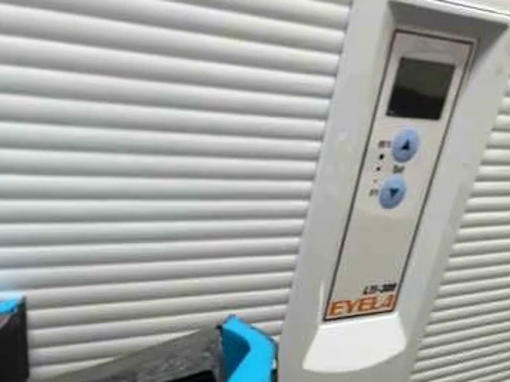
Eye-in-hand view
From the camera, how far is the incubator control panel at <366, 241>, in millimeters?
252
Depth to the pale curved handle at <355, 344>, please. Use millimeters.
276
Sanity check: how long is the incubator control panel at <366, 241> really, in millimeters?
113
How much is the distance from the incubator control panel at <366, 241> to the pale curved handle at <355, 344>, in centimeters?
4.9
